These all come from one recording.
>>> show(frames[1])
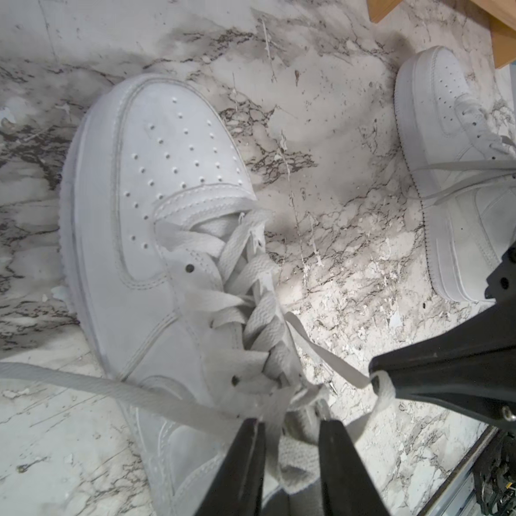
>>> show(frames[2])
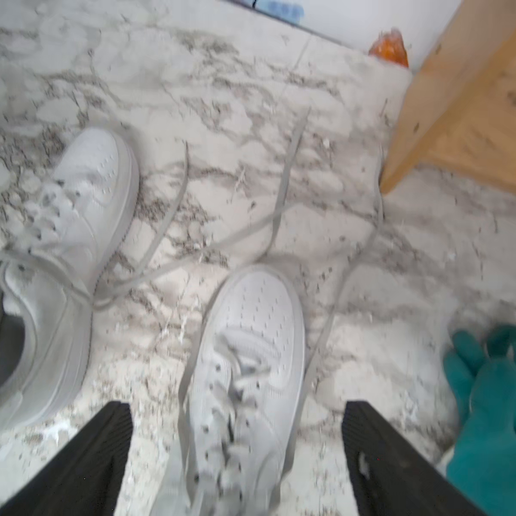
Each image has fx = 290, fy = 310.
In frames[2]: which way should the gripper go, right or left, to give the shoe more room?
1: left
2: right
2

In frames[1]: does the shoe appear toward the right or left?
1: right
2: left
1

